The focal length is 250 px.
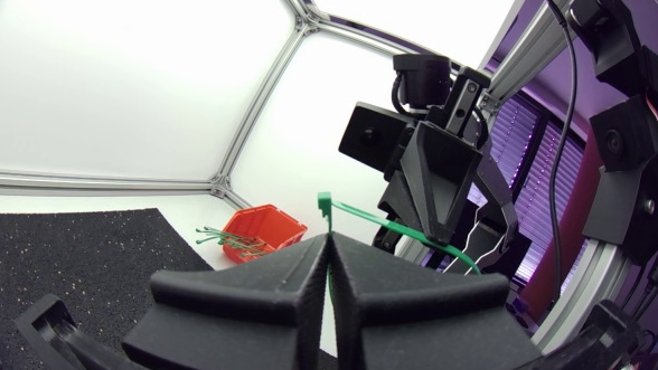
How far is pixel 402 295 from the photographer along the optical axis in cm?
4.0

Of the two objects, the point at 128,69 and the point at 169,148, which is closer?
the point at 128,69

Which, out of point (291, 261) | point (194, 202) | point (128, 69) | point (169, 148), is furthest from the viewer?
point (194, 202)

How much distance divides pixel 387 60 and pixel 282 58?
15.33 inches

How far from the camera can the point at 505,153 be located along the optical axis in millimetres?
2157

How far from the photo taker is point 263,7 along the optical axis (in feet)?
2.143

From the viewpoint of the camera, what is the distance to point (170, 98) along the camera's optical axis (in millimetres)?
573

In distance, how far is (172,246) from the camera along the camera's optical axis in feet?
1.588

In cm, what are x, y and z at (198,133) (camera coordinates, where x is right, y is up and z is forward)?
(-42.7, 16.4, 74.1)

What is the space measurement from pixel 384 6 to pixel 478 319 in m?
0.756

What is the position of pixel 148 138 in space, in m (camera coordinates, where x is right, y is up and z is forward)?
(-0.504, 0.123, 0.569)

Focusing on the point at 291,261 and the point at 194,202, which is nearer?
the point at 291,261

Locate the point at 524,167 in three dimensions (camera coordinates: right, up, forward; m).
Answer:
(1.967, 0.148, 2.003)

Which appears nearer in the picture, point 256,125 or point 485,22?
point 485,22

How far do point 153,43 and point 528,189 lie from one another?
299.8 centimetres

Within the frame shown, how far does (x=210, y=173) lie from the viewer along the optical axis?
0.898 metres

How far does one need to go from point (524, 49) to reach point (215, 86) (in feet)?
2.750

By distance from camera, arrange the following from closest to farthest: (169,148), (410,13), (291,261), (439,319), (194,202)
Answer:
(439,319)
(291,261)
(410,13)
(169,148)
(194,202)

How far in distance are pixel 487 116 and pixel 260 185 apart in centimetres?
82.0

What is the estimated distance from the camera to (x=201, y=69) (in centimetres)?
61.4

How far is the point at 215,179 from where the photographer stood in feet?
2.989

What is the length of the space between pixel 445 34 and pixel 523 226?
246.9 cm

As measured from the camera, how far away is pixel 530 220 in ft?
6.745
